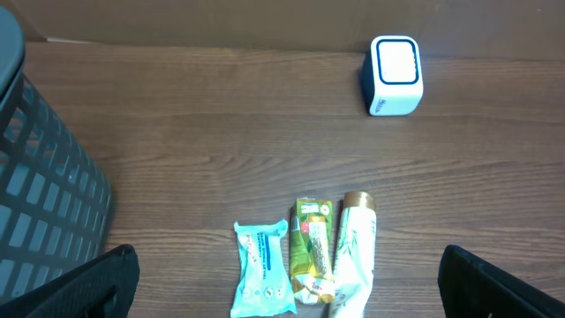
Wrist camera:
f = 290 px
distance camera the spot at pixel 267,88
[A] 26.4 centimetres [B] 54.7 centimetres
-> [B]
Determine whether the spot at pixel 364,63 is positioned at a distance of less than 39 centimetres from the camera.
[A] Yes [B] No
-> [B]
Camera-to-spot at pixel 276,28 range?
[A] 89.8 centimetres [B] 56.5 centimetres
-> [B]
Determine whether the spot at pixel 423,125 is positioned farther from the camera than the spot at pixel 124,170.
[A] Yes [B] No
-> [A]
How far does the spot at pixel 191,67 lie from the point of view of this shot?
[A] 55.7 centimetres [B] 144.6 centimetres [C] 233.0 centimetres [D] 89.8 centimetres
-> [A]
distance from camera to the spot at pixel 105,128?
[A] 12.5 centimetres [B] 24.6 centimetres [C] 48.6 centimetres
-> [C]
How much distance lies between the spot at pixel 276,28 and the spot at pixel 124,170, point to point?
[A] 83.6 centimetres [B] 38.1 centimetres
-> [B]
